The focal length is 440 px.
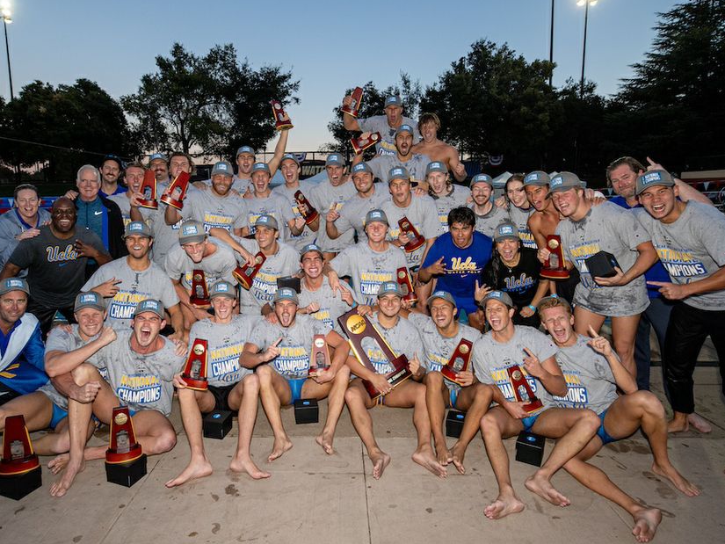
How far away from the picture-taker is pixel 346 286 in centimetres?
484

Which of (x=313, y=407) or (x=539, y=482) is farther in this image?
(x=313, y=407)

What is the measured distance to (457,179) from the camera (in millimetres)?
7529

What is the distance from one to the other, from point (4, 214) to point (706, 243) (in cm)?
727

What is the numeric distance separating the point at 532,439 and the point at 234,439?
2.65 m

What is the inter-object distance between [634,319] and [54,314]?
19.8 ft

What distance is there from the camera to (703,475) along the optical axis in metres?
3.89

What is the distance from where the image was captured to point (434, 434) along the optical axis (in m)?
4.09

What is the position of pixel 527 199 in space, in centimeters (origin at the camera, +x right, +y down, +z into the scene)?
(187, -84, 521)

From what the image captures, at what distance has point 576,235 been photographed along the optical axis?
4.56 metres

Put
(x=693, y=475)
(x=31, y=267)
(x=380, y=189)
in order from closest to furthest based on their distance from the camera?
1. (x=693, y=475)
2. (x=31, y=267)
3. (x=380, y=189)

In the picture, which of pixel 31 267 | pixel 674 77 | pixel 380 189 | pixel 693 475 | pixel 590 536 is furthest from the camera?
pixel 674 77

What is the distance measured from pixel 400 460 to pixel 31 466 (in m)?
2.92

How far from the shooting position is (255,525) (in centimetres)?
307

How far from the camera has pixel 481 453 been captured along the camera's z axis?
163 inches

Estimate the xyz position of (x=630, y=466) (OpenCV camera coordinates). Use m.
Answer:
(2.20, 1.60, 3.98)

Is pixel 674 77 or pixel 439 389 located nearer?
pixel 439 389

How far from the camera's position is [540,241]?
5010 mm

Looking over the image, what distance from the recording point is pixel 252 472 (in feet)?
11.8

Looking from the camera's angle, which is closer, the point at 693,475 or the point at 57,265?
the point at 693,475

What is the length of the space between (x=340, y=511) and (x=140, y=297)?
2.85m

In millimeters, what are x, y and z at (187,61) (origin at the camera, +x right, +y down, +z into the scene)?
(-15014, -18102, 35714)

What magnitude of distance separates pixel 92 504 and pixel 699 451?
16.6 feet
